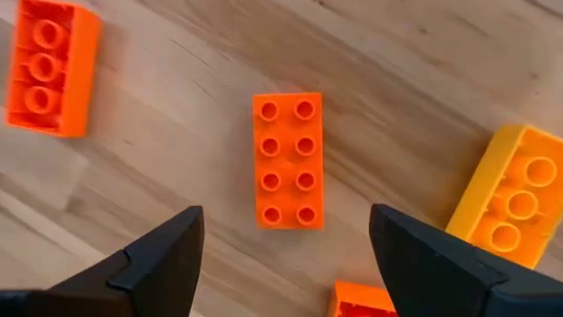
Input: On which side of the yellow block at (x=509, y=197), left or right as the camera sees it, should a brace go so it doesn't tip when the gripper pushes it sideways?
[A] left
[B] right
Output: [B]
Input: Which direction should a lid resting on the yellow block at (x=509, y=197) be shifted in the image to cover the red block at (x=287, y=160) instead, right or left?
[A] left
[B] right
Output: [A]
